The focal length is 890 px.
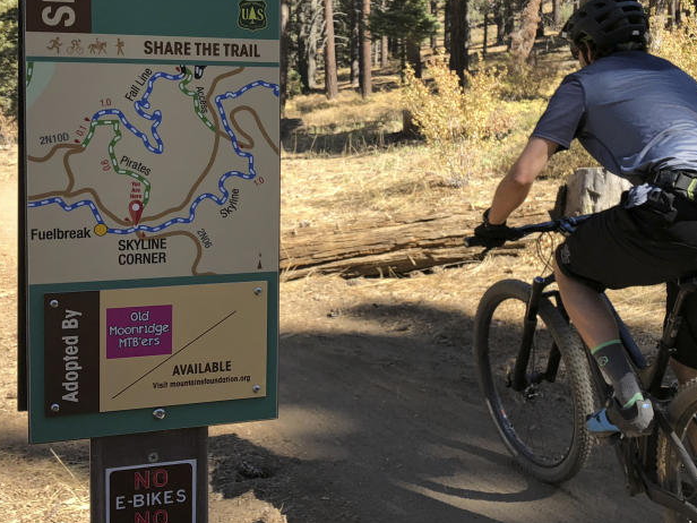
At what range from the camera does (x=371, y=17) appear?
41.5m

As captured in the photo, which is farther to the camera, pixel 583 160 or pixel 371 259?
pixel 583 160

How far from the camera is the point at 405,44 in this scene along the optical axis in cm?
4510

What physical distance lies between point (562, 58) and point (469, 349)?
33.4 meters

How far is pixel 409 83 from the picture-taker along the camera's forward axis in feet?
49.6

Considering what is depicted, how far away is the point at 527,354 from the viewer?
14.1 ft

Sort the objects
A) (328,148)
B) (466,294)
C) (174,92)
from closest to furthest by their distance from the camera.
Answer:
(174,92) < (466,294) < (328,148)

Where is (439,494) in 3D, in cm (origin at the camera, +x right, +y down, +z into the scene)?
(43, 110, 423)

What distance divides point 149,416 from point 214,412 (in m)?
0.17

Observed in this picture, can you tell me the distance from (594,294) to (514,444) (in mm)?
1323

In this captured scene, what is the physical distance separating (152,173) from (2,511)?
99.7 inches

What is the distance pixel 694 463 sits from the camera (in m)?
3.06

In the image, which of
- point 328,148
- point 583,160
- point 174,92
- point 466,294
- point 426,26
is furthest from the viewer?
point 426,26

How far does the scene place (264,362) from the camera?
2462mm

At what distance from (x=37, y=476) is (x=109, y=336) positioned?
8.37ft

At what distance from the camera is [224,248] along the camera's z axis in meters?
2.39

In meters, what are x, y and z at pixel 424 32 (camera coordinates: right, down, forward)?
(3.59, -10.77, 41.69)

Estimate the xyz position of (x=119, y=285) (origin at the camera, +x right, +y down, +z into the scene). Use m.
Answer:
(-0.57, 0.06, 2.30)

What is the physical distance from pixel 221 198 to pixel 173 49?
39 cm

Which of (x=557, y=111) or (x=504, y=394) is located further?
(x=504, y=394)

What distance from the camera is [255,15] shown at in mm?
2312

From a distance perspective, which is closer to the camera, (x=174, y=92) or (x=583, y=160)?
(x=174, y=92)

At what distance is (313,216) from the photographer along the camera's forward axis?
11.0 metres
